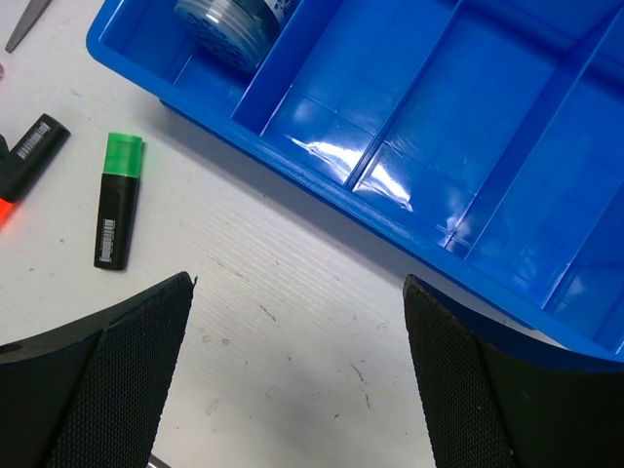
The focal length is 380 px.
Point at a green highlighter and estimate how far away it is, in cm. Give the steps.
Position in the image: (117, 200)
Edge pixels: (110, 270), (126, 134)
Size in the image = sqrt((126 - 110)^2 + (270 - 134)^2) = 137 px
True size: about 10.6 cm
Distance from the camera = focal length * true size / size in the image = 380 * 10.6 / 137 = 29.4 cm
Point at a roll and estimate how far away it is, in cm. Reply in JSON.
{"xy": [229, 20], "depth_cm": 23.5}
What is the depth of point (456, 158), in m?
0.279
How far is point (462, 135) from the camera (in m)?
0.279
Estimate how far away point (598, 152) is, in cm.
27.0
